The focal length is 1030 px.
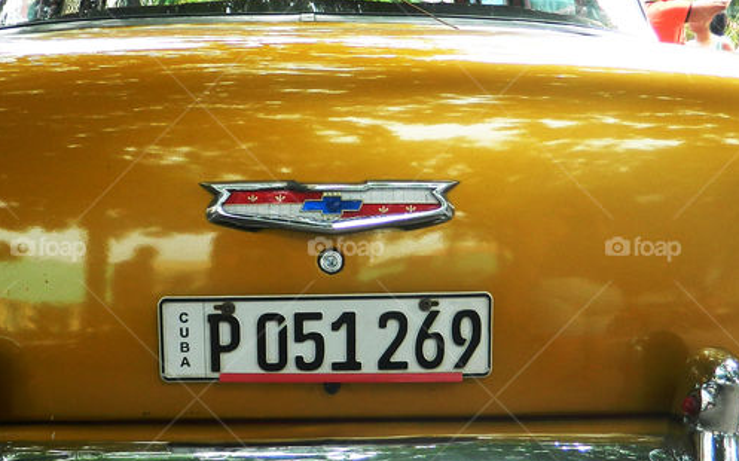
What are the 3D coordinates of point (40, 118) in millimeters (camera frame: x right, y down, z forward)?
(-557, -190, 1715)

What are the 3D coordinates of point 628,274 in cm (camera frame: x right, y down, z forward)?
(44, 8, 179)

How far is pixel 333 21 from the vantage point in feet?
7.71

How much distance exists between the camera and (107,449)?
166 cm

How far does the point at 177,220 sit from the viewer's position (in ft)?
5.56

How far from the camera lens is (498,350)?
5.86 feet

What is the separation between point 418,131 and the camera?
1.73 m

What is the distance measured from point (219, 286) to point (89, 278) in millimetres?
220

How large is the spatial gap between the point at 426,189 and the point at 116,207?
1.69ft

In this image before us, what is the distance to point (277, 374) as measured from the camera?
1.75 metres

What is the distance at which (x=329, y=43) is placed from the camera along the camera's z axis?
1.91m

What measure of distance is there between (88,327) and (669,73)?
111cm

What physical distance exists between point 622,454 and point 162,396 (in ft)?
2.54

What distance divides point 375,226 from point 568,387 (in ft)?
1.50

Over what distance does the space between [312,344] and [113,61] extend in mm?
614

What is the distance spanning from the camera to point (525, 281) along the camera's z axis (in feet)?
5.78

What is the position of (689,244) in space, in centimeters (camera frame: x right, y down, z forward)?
(55, 2, 180)

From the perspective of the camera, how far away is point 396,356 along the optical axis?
69.1 inches
